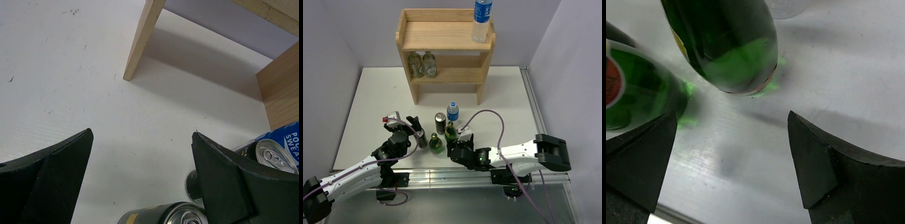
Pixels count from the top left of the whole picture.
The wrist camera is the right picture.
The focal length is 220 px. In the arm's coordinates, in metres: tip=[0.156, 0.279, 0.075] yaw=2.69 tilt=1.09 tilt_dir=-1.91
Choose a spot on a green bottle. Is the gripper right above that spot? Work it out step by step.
Green bottle: at (724, 22)
Spot straight below the gripper: (748, 123)
Offset right in the image ≈ 0.012 m, ignoring height (the point only appears left of the landing spot because of the viewpoint)
Offset up in the image ≈ 0.040 m
Image right, in the arm's axes = (cos(yaw), sin(yaw)) = (cos(2.69), sin(2.69)) = (-0.900, 0.436)
Image up, in the arm's axes = (-sin(yaw), cos(yaw)) = (-0.436, -0.900)
Move = offset right × image right + offset up × image up = 0.012 × (-0.900, 0.436) + 0.040 × (-0.436, -0.900) = (-0.028, -0.031) m
Target = tip + move = (0.156, 0.279) + (-0.028, -0.031) = (0.128, 0.248) m
Length of the move = √((-0.028)² + (-0.031)²) = 0.042 m
Lined up (within 0.02 m)? 0.042 ≥ 0.02, so no
